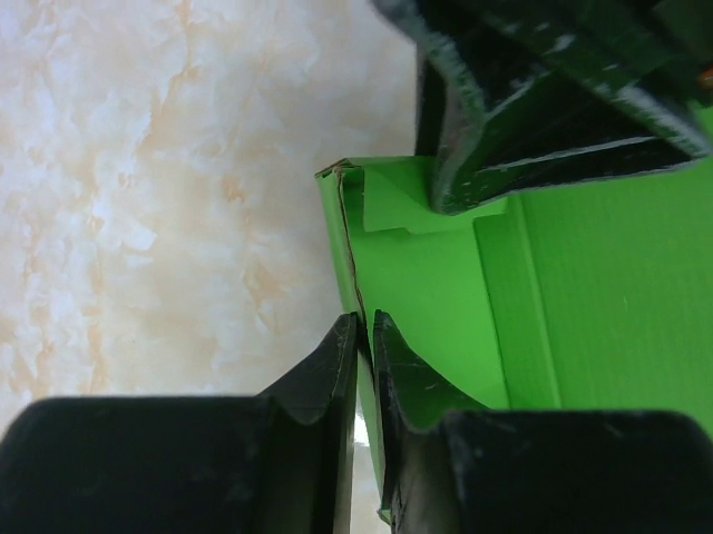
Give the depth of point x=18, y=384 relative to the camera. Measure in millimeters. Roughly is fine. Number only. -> 242
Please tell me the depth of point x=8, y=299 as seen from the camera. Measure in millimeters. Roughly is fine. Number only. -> 238
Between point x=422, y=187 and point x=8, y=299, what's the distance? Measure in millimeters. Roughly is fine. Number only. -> 238
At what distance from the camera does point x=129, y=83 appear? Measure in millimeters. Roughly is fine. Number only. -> 217
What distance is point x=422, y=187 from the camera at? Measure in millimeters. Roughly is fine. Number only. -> 150
